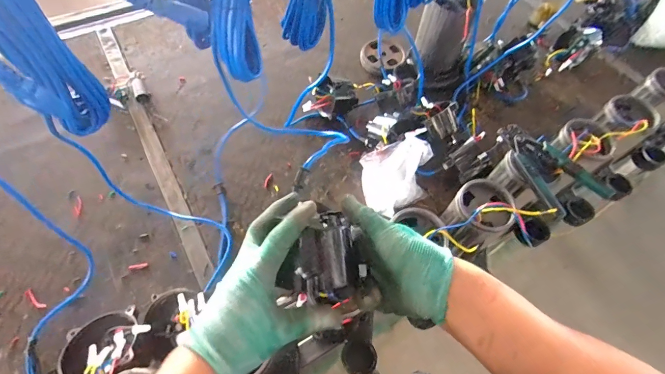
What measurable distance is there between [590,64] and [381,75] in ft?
1.831

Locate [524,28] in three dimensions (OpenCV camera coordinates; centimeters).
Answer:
(56.7, -46.8, 101.7)

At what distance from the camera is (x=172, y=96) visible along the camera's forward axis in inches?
32.56

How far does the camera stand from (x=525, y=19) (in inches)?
39.77

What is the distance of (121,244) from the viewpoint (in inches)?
25.91

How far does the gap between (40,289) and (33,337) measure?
87 mm

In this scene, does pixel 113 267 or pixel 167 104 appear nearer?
pixel 113 267

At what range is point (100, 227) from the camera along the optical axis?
2.208 feet

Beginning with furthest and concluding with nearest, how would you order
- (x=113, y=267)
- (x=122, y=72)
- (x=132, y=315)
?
(x=122, y=72)
(x=113, y=267)
(x=132, y=315)

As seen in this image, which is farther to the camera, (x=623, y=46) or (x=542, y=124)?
(x=623, y=46)

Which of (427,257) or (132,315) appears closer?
(427,257)

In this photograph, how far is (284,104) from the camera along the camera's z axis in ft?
2.609

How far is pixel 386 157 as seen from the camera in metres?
0.698

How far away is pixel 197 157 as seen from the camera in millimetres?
748

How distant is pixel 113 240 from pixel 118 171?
15.7 cm

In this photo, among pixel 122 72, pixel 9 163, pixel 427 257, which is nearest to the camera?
pixel 427 257

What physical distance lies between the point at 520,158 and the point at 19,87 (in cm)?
61.8

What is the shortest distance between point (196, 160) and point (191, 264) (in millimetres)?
225

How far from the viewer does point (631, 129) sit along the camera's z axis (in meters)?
0.603

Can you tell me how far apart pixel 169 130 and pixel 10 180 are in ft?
1.055

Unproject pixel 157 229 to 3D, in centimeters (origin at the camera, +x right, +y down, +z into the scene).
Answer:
(-34.6, 8.3, 68.0)

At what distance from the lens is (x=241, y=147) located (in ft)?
2.391

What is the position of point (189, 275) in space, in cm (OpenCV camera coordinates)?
(-26.4, 16.4, 63.7)
